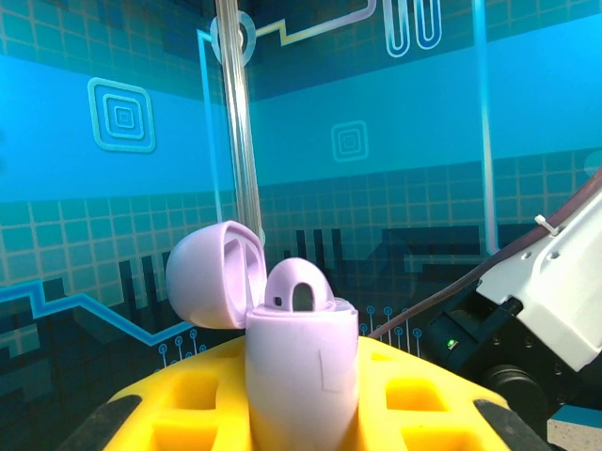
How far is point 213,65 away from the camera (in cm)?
79.9

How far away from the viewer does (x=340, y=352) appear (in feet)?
0.188

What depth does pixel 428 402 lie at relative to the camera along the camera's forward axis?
0.065 meters

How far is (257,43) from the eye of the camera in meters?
0.802

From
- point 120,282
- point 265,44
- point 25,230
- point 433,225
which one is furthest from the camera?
point 265,44

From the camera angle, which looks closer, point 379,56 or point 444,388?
point 444,388

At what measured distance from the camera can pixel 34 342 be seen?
0.483 m

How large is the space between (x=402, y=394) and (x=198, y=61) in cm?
82.5

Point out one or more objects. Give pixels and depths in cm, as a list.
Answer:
- seated earbud (298, 285): 6.3 cm

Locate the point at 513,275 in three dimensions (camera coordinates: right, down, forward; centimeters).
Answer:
(13.3, 3.2, 22.7)

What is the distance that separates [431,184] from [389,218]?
100 millimetres

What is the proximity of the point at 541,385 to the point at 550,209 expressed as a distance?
0.473 meters

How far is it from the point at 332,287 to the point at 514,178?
0.402 meters

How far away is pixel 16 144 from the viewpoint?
478 mm

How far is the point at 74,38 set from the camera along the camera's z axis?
548 millimetres

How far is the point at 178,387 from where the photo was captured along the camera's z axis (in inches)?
2.57

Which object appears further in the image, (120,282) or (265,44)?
(265,44)

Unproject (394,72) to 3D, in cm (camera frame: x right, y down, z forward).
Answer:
(17.2, -27.9, 66.8)
